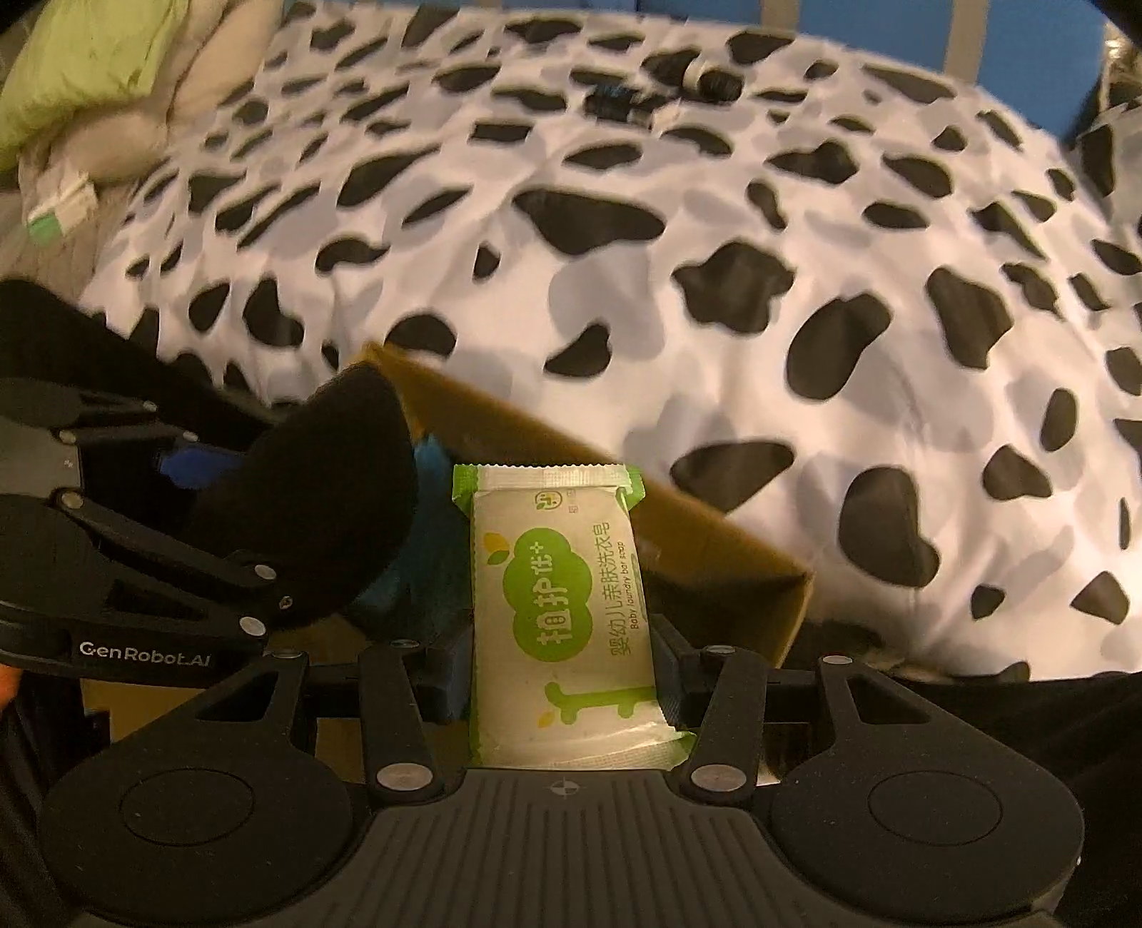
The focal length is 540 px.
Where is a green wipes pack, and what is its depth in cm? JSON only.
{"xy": [564, 668], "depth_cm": 12.6}
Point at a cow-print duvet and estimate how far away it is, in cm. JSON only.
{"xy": [846, 301], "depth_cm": 26.5}
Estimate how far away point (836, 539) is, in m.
0.26
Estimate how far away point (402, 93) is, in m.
0.44
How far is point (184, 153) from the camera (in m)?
0.47
